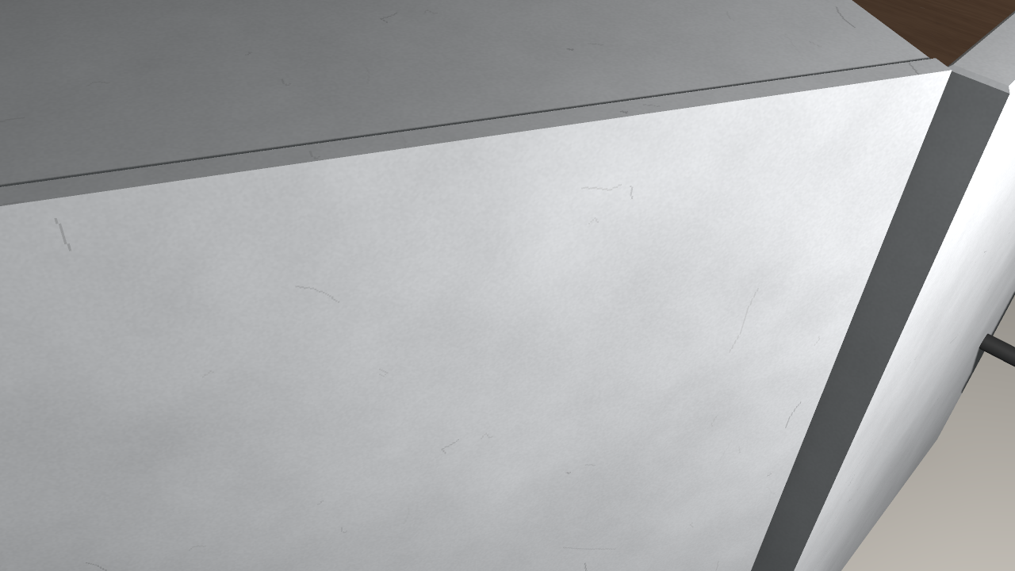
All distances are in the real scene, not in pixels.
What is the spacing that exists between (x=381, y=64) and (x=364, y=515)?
0.351 feet

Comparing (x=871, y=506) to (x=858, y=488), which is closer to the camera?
(x=858, y=488)

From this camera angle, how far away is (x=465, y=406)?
0.730ft

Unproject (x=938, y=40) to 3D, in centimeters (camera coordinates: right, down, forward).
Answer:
(35.9, -20.4, 82.4)

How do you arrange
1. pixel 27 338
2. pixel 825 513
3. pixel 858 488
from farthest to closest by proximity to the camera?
pixel 858 488 → pixel 825 513 → pixel 27 338

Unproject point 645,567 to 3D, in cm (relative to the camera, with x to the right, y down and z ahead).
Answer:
(4.2, 8.6, 30.2)

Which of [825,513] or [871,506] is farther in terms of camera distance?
[871,506]

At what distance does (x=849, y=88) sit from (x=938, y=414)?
304mm

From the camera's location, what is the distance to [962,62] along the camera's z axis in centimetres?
21.1

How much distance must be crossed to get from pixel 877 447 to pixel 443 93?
8.57 inches

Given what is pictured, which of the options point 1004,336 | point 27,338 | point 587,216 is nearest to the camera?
point 27,338

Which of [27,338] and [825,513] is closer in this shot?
[27,338]

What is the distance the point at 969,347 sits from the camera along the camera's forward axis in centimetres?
41.4

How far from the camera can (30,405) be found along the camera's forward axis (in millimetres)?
179

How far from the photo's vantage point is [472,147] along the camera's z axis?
6.96 inches

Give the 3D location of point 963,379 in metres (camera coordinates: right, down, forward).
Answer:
(0.218, 0.045, 0.472)

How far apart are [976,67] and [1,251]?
0.629 ft

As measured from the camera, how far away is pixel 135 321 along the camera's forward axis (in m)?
0.176

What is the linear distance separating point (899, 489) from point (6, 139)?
1.485 ft

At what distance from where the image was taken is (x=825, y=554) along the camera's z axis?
1.214ft

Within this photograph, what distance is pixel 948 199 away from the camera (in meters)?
0.224

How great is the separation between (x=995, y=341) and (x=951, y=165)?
26.1 cm

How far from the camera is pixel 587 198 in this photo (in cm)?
19.5
